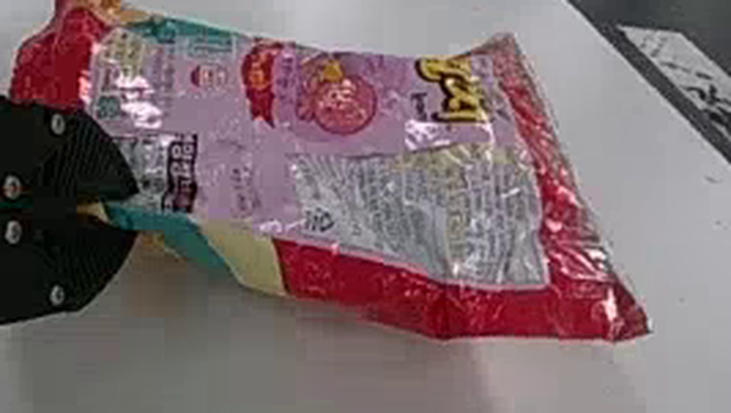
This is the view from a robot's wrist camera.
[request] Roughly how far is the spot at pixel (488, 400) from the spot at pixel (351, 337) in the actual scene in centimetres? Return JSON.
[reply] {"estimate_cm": 6.0}
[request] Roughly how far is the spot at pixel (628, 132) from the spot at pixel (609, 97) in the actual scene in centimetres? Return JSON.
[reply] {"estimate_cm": 4.2}
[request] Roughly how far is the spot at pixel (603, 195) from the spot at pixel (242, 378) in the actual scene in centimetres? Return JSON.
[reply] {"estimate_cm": 25.0}
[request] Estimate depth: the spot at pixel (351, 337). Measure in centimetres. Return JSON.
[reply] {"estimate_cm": 24.1}
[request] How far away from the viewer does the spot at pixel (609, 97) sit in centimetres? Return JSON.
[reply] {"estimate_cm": 45.9}
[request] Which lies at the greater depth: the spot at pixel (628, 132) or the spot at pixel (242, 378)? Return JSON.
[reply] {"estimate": "spot at pixel (628, 132)"}
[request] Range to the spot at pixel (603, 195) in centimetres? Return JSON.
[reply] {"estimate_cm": 36.6}
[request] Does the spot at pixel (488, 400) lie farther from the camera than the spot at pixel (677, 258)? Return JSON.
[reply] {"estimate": false}
